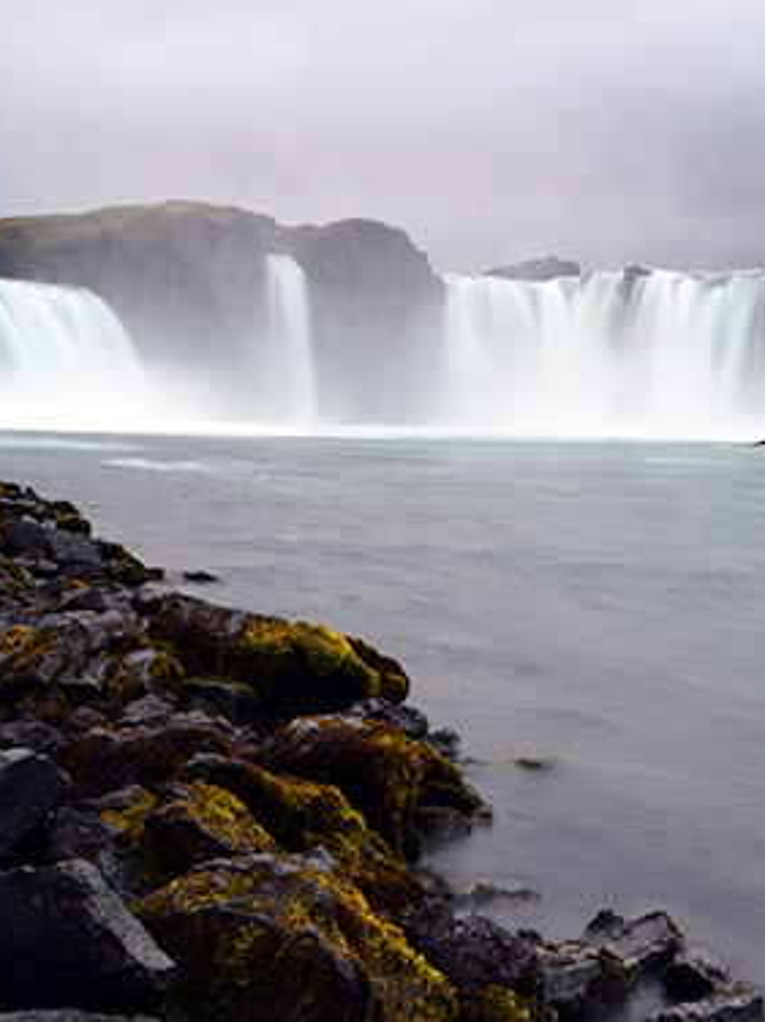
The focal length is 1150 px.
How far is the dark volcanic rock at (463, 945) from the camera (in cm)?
298.6
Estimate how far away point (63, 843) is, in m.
3.26
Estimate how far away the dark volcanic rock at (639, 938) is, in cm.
354.7
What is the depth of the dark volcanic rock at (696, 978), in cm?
337.1
